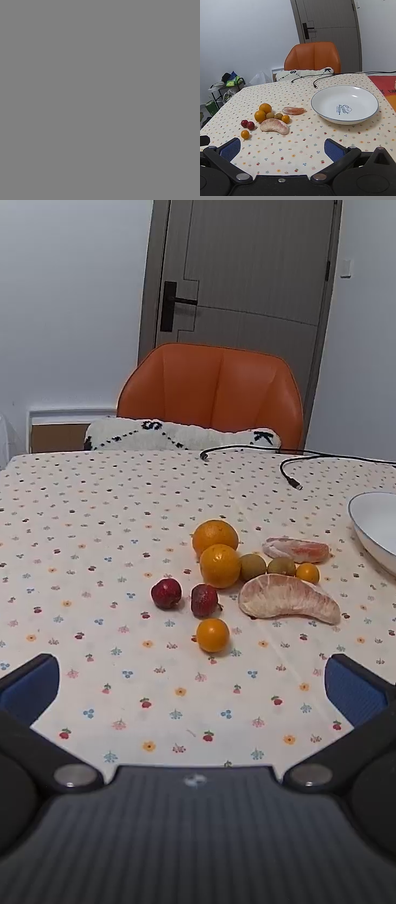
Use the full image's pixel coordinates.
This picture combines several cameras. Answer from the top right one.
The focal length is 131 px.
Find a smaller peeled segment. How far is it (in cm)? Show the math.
Pixel: (293, 110)
Edges: (282, 110), (305, 111)
Apparent span = sqrt((305 - 282)**2 + (111 - 110)**2) = 23 px
Actual span ~ 7.6 cm
Distance = focal length * actual span / apparent span = 131 * 7.6 / 23 = 43.3 cm
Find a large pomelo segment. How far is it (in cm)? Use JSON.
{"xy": [275, 126], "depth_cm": 36.6}
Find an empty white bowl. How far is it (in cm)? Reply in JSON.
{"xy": [344, 104], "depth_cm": 39.4}
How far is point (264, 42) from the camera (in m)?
1.754
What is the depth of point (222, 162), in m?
0.067
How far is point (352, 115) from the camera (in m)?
0.336
